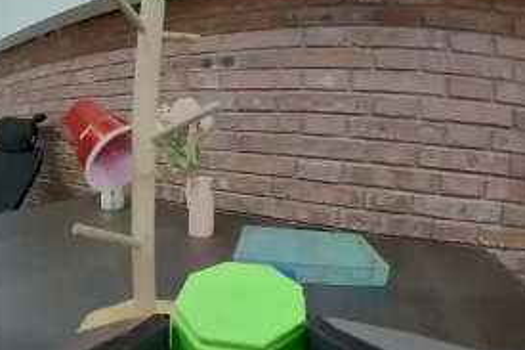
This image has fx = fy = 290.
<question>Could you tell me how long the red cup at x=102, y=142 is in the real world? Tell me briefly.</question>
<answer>It's 97 mm long.</answer>
